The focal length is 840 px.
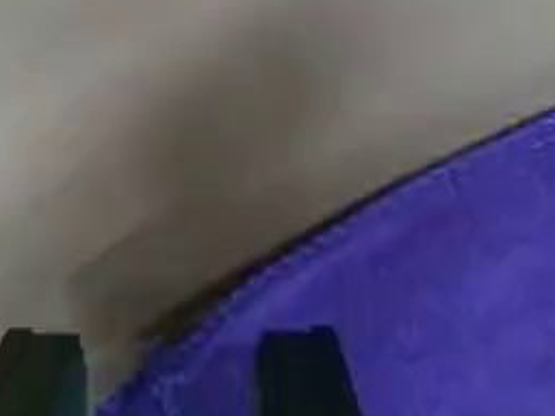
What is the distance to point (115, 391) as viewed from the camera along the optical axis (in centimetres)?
18.6

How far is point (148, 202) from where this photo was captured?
175mm

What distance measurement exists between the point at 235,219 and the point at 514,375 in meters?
0.075

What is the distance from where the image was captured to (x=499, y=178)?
18.4 cm

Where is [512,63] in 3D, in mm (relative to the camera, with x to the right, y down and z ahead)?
(50, -31, 180)

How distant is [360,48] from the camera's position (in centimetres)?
17.3

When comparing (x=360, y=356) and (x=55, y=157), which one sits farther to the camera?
(x=360, y=356)

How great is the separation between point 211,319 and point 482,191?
6.4 cm

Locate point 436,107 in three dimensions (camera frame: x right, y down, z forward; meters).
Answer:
(0.034, -0.022, 0.180)

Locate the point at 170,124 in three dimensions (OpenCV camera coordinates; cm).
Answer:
(-2.2, -1.7, 17.1)

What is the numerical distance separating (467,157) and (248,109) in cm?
4.8

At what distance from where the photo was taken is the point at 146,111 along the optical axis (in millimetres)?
169

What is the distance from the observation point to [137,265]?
0.589 ft

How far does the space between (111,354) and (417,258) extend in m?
0.069

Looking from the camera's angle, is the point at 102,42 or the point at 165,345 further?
the point at 165,345

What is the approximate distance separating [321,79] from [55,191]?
0.196ft

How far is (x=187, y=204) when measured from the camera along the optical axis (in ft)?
0.581

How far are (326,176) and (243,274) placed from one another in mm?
28

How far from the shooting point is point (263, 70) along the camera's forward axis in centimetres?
17.1

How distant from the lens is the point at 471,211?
18.5 centimetres

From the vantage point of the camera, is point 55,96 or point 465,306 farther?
point 465,306
